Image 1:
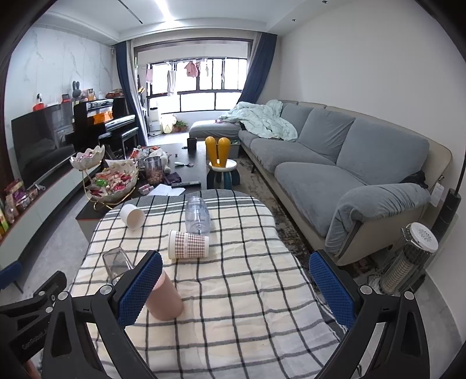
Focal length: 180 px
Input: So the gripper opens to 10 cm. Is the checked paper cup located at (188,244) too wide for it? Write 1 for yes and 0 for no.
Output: 0
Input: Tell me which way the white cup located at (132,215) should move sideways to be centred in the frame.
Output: Right
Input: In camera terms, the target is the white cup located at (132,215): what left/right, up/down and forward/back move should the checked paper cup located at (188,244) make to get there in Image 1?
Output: 19.3 cm to the left, 5.4 cm up and 7.7 cm forward
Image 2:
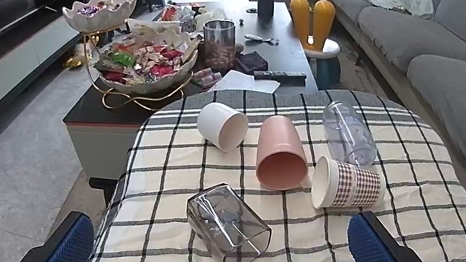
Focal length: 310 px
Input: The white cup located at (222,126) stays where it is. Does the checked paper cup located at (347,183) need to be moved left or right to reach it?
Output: Left
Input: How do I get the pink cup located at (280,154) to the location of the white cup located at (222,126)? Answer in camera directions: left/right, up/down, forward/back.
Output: 8.4 cm to the left, 4.1 cm up and 3.2 cm forward
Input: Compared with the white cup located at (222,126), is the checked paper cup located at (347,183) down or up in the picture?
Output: Down
